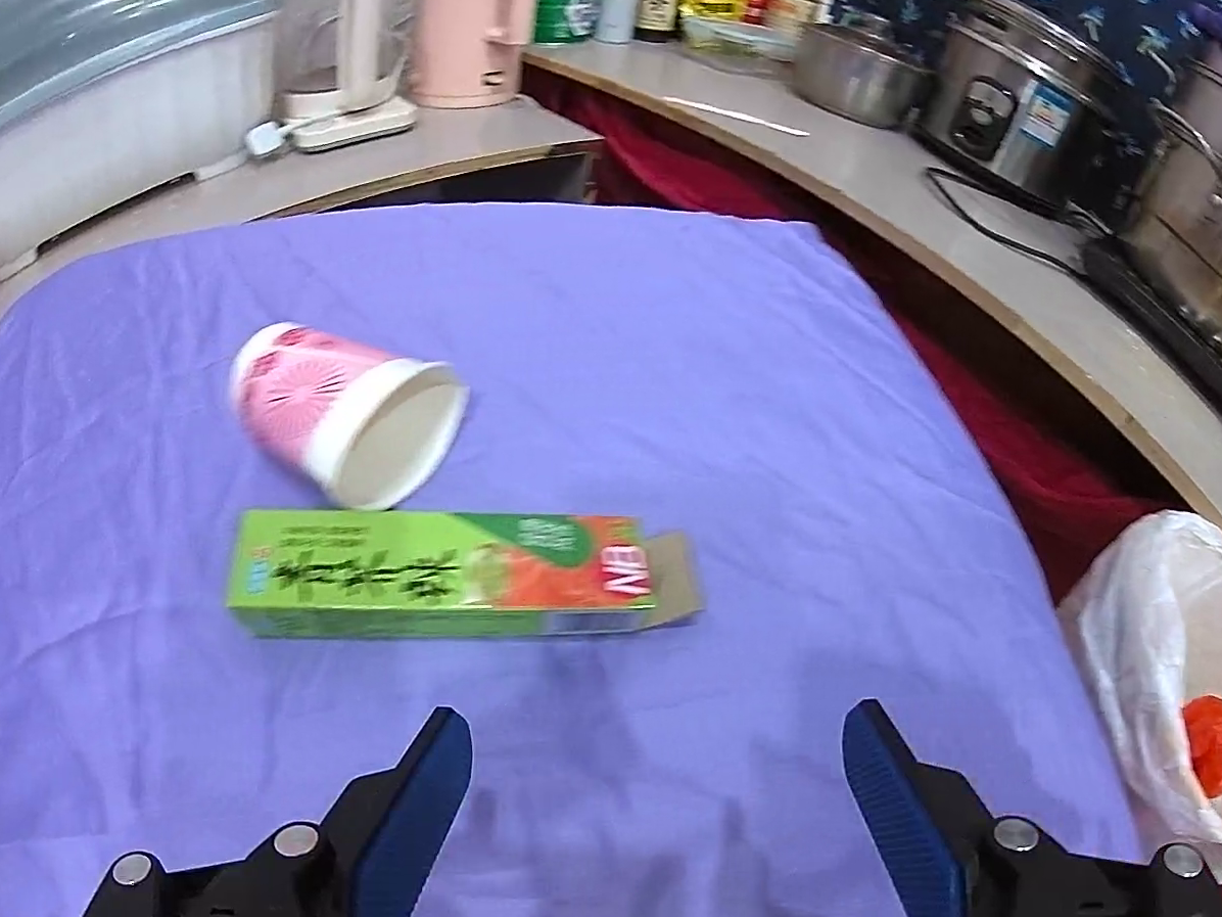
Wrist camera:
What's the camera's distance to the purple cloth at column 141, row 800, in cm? 14.8 cm
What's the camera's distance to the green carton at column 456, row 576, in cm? 19.9 cm
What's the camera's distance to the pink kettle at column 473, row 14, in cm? 50.7 cm
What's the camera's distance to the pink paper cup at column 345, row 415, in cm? 19.7 cm
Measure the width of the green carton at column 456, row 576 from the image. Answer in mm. 43 mm
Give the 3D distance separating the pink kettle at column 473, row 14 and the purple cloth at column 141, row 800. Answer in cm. 77.8 cm
